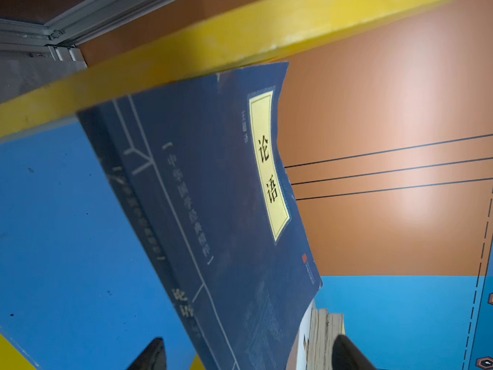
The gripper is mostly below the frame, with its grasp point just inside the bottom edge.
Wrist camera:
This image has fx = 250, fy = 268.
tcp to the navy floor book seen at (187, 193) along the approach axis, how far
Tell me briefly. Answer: It's 2.3 centimeters.
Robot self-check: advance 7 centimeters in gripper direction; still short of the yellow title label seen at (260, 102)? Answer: Yes
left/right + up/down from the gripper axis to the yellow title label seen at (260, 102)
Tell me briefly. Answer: You'd move 0.8 centimeters right and 7.6 centimeters up.
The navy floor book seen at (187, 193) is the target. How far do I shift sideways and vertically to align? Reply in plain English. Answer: Needs 2.2 centimeters left and 5.2 centimeters up to point at the navy floor book seen at (187, 193).
